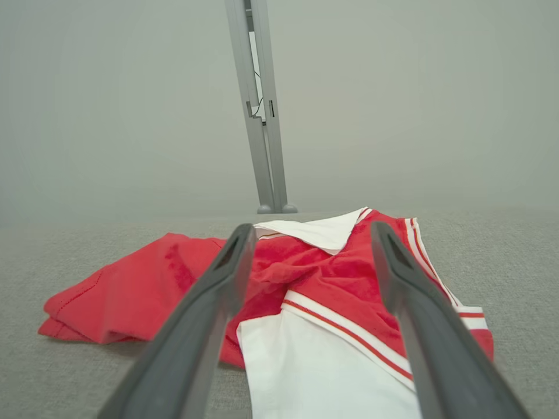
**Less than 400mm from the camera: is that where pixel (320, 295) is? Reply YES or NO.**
YES

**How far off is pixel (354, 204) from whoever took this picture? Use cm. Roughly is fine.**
Approximately 71cm.

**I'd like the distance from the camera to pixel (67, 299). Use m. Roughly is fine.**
0.26m.

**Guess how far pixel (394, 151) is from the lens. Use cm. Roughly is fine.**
Around 64cm.

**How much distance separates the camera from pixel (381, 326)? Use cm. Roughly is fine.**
It's 21cm away.

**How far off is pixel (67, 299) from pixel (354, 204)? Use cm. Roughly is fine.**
About 59cm, straight-line.

